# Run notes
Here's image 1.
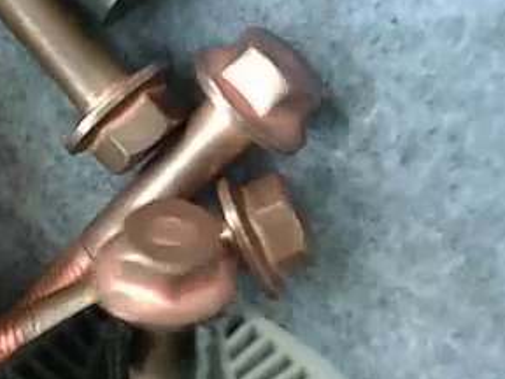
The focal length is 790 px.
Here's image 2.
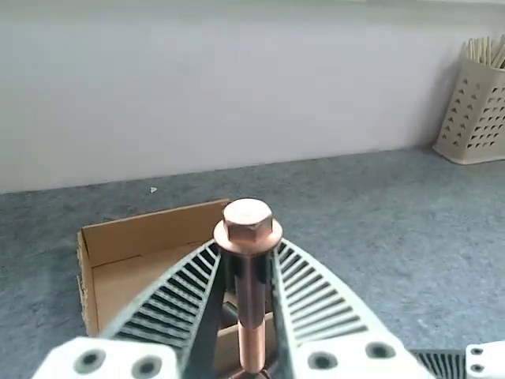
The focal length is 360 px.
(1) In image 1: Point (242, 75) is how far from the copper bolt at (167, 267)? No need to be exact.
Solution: 3 centimetres
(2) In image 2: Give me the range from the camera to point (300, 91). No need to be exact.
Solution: 52 centimetres
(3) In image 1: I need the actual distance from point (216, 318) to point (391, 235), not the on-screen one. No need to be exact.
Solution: 3 centimetres
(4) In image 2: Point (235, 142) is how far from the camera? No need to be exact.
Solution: 53 centimetres
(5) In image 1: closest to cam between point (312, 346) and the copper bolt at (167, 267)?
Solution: The copper bolt at (167, 267)
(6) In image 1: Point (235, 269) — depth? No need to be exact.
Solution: 11 centimetres
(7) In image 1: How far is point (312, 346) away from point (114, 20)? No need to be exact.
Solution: 6 centimetres
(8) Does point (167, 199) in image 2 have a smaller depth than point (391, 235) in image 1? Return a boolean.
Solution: False
